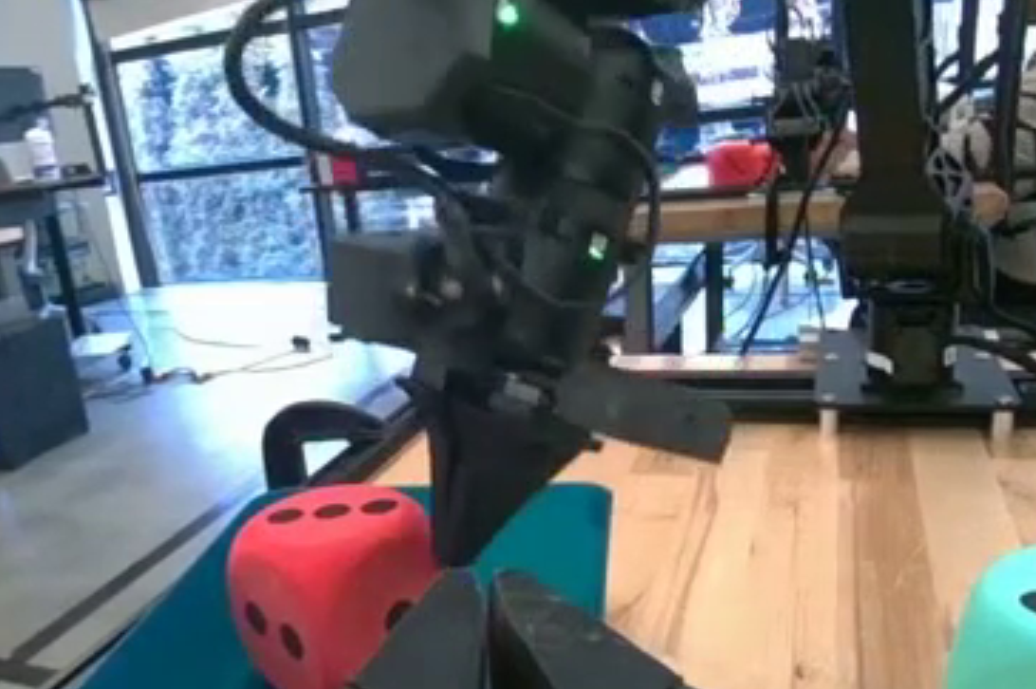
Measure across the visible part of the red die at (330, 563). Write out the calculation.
Actual span ≈ 10.0 cm
Opposite edges: (253, 659), (389, 491)
Apparent span = √((389 − 253)² + (659 − 491)²) = 216 px
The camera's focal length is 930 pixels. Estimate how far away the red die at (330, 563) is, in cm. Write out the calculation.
Depth = focal length × actual span / apparent span = 930 × 10.0 / 216 = 43.1 cm
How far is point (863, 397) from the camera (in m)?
0.654
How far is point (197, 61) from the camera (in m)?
5.013
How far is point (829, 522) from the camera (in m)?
0.529
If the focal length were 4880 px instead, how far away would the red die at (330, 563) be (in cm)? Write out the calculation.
Depth = focal length × actual span / apparent span = 4880 × 10.0 / 216 = 225.9 cm
